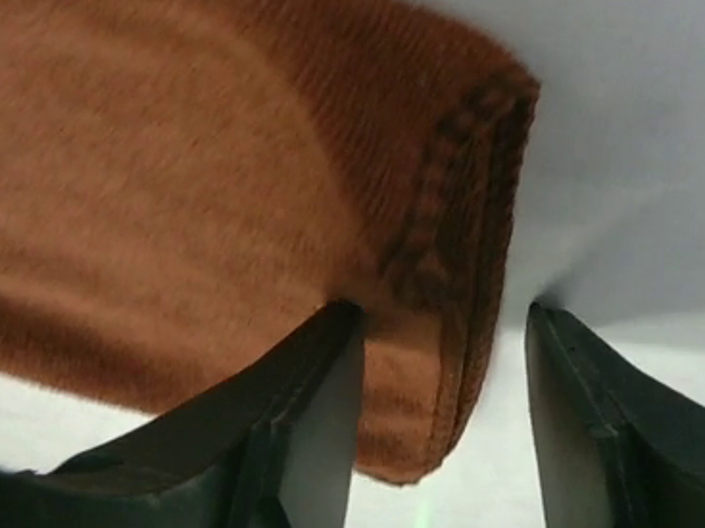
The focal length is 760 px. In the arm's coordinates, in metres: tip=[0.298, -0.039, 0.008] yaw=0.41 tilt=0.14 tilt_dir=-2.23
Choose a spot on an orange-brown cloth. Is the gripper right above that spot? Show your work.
Orange-brown cloth: at (123, 154)
Going straight down, the gripper lands at: (430, 313)
Gap right in the image ≈ -0.047 m
Gap up in the image ≈ 0.042 m
Image right, in the arm's axes = (cos(yaw), sin(yaw)) = (cos(0.41), sin(0.41)) = (0.917, 0.399)
Image up, in the arm's axes = (-sin(yaw), cos(yaw)) = (-0.399, 0.917)
Move = gap right × image right + gap up × image up = -0.047 × (0.917, 0.399) + 0.042 × (-0.399, 0.917) = (-0.060, 0.020) m
Target = tip + move = (0.298, -0.039) + (-0.060, 0.020) = (0.238, -0.019) m
Length of the move = √((-0.060)² + 0.020²) = 0.063 m
Lined up (within 0.02 m)? 0.063 ≥ 0.02, so no
